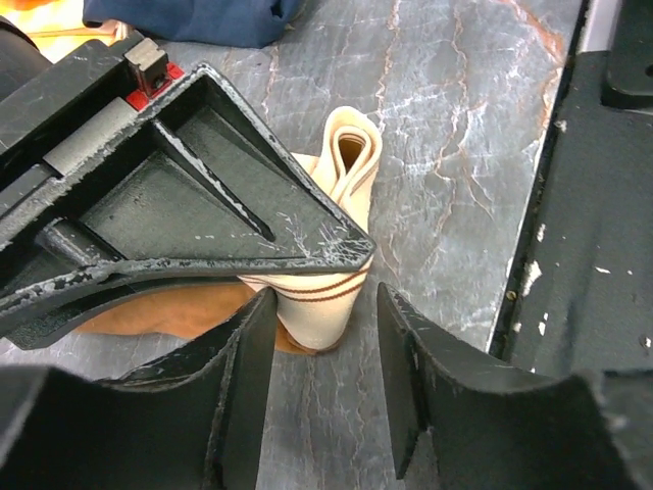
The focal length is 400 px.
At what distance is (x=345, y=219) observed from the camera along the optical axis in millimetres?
130

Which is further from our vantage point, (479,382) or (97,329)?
(97,329)

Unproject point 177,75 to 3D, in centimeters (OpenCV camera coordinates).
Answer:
(-4.8, -5.4, 12.4)

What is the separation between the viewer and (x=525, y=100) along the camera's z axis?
16.6cm

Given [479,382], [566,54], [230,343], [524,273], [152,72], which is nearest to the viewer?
[479,382]

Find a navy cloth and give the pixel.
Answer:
(194, 14)

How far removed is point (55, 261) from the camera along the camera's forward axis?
107mm

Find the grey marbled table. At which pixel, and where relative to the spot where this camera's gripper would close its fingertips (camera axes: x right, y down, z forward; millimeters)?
(450, 152), offset (53, -59, 23)

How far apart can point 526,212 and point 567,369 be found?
2.27 inches

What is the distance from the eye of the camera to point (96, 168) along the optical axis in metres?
0.103

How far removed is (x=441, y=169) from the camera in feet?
0.561

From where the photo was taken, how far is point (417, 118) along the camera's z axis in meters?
0.183

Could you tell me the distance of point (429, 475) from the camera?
78 mm

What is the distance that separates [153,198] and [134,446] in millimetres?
82

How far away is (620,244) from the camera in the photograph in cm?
13.5

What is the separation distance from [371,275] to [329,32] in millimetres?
144

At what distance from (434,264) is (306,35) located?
15.6cm

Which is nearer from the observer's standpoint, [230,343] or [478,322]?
[230,343]

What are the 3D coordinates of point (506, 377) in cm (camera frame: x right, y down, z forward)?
(3.0, 2.2, 6.8)
